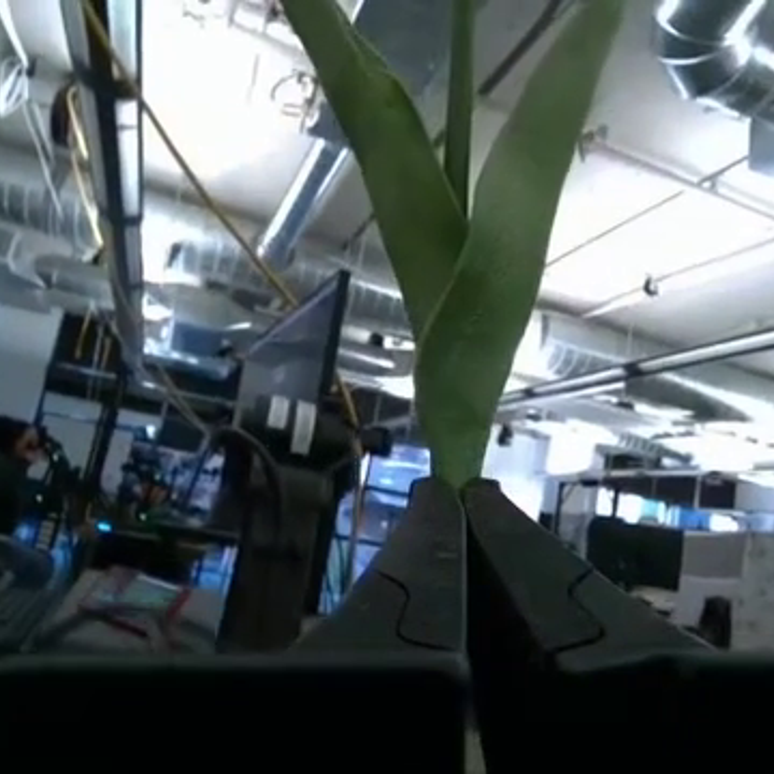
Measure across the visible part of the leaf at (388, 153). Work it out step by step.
True span ~ 1.3 cm
Opposite edges: (360, 165), (428, 137)
Apparent span = sqrt((428 - 360)**2 + (165 - 137)**2) = 74 px
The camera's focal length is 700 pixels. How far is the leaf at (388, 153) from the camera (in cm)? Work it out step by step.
Distance = focal length * true span / apparent span = 700 * 1.3 / 74 = 12.3 cm
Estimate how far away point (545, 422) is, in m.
5.295
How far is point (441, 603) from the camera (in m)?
0.067
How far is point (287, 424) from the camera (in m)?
0.488
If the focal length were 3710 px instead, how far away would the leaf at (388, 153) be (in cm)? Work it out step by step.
Distance = focal length * true span / apparent span = 3710 * 1.3 / 74 = 65.2 cm
